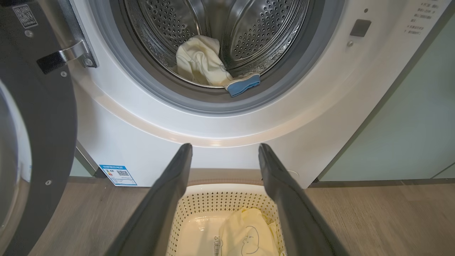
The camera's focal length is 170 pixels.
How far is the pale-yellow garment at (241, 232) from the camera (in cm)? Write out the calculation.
True size ≈ 14.8 cm
Endpoints: (219, 232), (276, 232)
Apparent size = 276 − 219 = 57 px
Depth = focal length × true size ÷ apparent size = 170 × 14.8 ÷ 57 = 44.1 cm
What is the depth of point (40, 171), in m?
0.22
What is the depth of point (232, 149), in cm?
39.7
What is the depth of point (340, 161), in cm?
43.8
